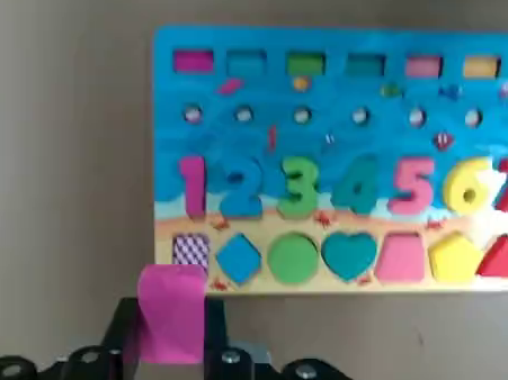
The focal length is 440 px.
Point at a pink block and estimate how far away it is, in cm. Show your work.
Position in the image: (170, 291)
Opposite edges: (169, 364), (173, 266)
Span in pixels = √((173 − 169)² + (364 − 266)²) = 98 px
Real span ≈ 3.4 cm
Depth = focal length × real span ÷ span in pixels = 440 × 3.4 ÷ 98 = 15.3 cm
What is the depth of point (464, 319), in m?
0.319
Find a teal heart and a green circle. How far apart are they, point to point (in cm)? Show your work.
Teal heart: pixel (348, 255), depth ≈ 29.6 cm
Green circle: pixel (293, 252), depth ≈ 29.3 cm
Difference in the image plane ≈ 3.8 cm
Depth difference = 29.6 − 29.3 = 0.3 cm
Straight-line distance = √(difference in the image plane² + depth difference²) = √(3.8² + 0.3²) = 3.8 cm
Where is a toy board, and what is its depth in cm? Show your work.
Position in the image: (331, 160)
Opposite edges: (354, 29), (354, 291)
Span in pixels = 291 − 29 = 262 px
Real span ≈ 17.6 cm
Depth = focal length × real span ÷ span in pixels = 440 × 17.6 ÷ 262 = 29.6 cm
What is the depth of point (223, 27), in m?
0.262
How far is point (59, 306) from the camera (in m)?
0.303
